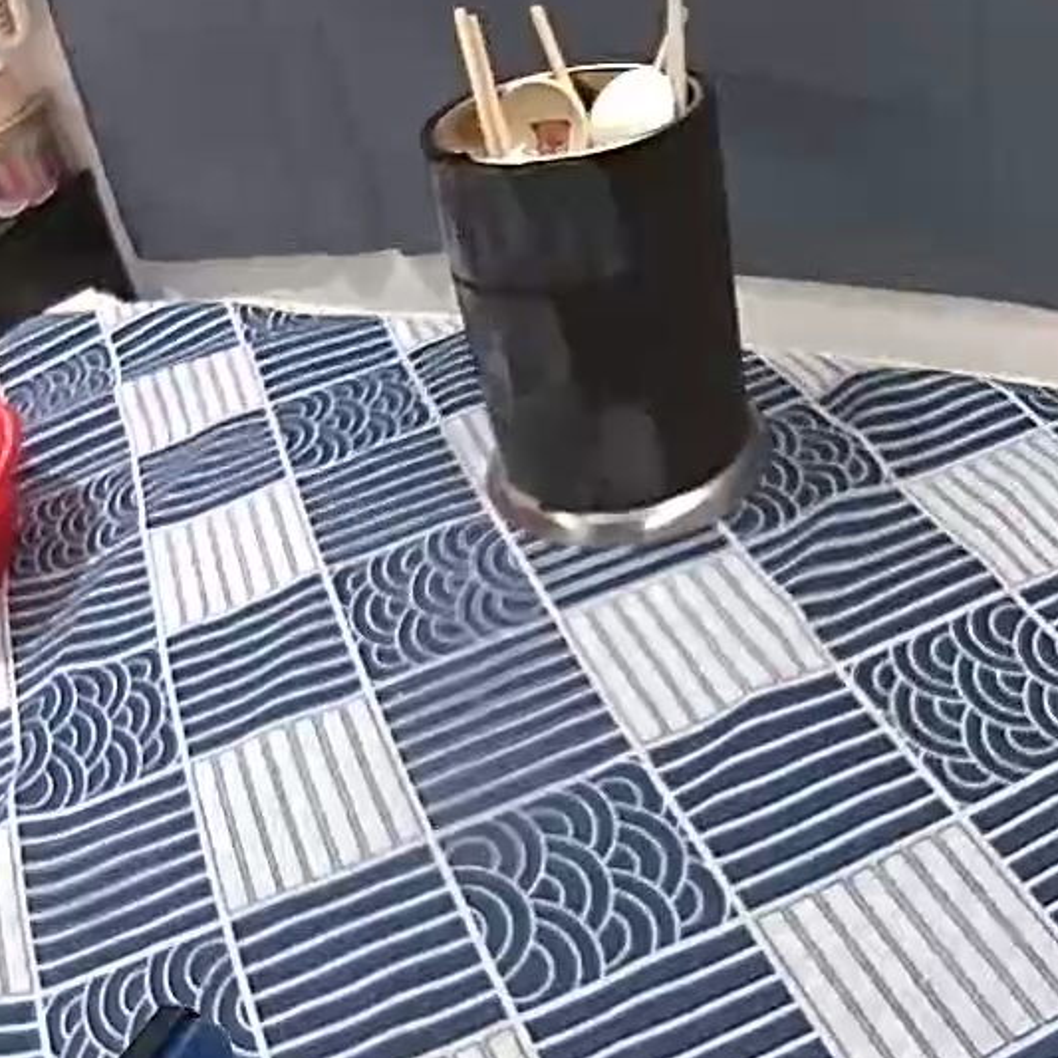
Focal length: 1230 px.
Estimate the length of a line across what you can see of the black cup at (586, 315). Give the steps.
Actual span ≈ 9.7 cm
Edge pixels: (467, 331), (733, 297)
Span in the image = √((733 − 467)² + (331 − 297)²) = 268 px
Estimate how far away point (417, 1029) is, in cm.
33.3
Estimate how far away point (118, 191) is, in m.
0.70
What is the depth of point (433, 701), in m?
0.42
